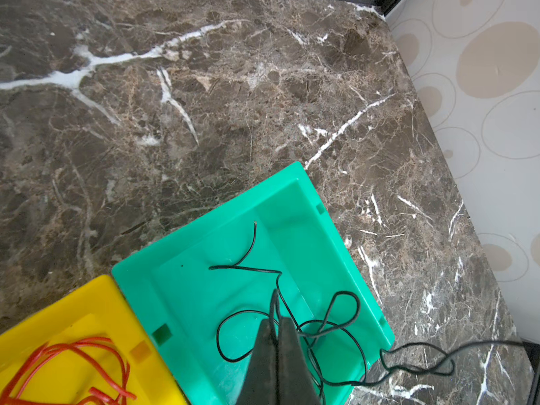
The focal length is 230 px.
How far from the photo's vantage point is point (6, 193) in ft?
0.481

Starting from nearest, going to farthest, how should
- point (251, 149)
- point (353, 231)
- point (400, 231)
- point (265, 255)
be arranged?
point (265, 255)
point (251, 149)
point (353, 231)
point (400, 231)

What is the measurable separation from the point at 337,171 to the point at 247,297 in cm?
17.6

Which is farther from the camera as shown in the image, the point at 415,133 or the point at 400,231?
the point at 415,133

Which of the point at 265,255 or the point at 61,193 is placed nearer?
the point at 61,193

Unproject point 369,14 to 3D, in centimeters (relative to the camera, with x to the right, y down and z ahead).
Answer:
(17.5, -31.0, 39.5)

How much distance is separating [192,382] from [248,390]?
0.189 ft

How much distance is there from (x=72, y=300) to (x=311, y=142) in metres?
0.244

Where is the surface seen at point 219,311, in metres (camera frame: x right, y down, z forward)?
(-0.040, 0.082, 0.183)

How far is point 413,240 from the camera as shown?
0.322m

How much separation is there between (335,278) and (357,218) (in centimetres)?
13.1

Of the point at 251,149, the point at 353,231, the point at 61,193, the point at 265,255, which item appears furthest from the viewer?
the point at 353,231

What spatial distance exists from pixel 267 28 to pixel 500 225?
54.3cm

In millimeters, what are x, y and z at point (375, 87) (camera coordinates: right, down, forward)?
(169, -171, 357)

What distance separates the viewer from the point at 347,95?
32.1 centimetres

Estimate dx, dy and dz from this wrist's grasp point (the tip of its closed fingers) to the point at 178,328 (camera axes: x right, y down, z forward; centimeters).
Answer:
(-4.3, 0.3, 1.0)

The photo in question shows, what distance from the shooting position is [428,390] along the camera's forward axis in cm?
27.6

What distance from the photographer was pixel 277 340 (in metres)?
0.079

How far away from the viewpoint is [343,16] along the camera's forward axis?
358mm

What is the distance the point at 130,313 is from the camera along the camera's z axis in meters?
0.099

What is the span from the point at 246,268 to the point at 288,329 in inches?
4.67

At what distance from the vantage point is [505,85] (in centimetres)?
37.3

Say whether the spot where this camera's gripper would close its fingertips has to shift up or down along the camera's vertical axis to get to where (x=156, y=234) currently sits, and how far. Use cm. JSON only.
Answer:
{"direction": "up", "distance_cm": 2.8}

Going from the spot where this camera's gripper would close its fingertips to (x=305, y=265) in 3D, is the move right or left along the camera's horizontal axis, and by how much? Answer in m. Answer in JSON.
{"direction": "right", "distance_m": 0.029}

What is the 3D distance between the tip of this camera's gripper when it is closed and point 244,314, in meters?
0.107

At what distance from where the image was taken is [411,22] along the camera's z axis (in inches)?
17.60

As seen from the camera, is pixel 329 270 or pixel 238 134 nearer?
pixel 329 270
